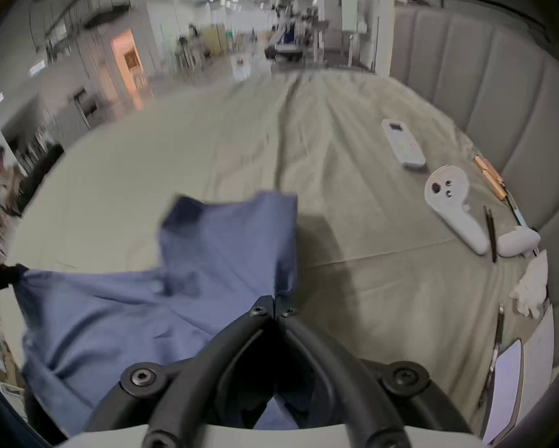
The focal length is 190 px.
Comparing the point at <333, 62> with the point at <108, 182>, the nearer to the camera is the point at <108, 182>.
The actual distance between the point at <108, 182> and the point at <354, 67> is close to three hundred eighty-one centimetres.
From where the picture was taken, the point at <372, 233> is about twenty-one centimetres away.
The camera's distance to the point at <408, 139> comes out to twenty-eight centimetres.
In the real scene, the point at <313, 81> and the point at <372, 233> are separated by fifty-nine centimetres, point to point.
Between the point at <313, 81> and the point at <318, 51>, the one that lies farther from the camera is the point at <318, 51>.
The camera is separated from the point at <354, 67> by two hundred forty-three centimetres.
